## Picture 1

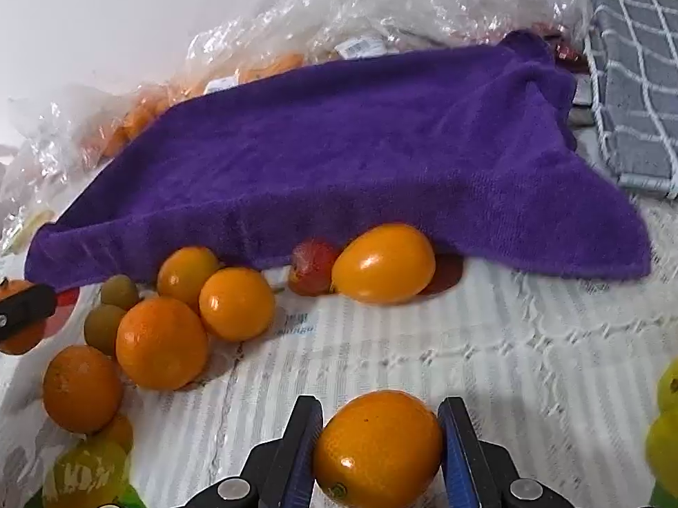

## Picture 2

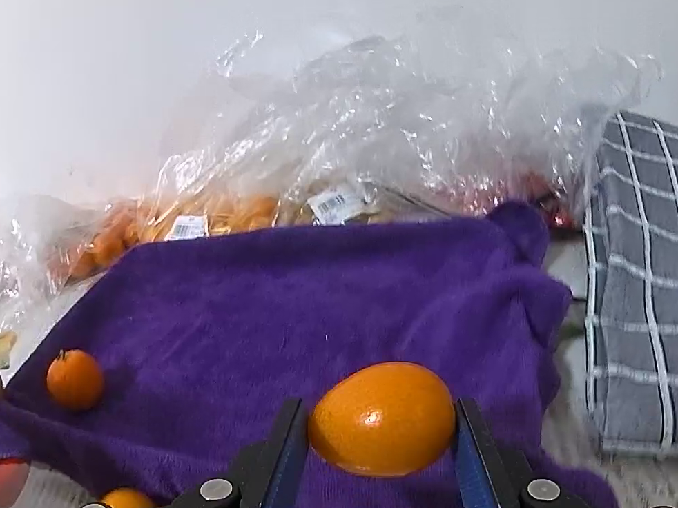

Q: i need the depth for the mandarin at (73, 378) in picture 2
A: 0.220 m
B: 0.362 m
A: A
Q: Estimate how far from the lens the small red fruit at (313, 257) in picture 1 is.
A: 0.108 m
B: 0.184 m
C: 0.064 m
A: B
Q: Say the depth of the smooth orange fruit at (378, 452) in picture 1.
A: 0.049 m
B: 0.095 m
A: B
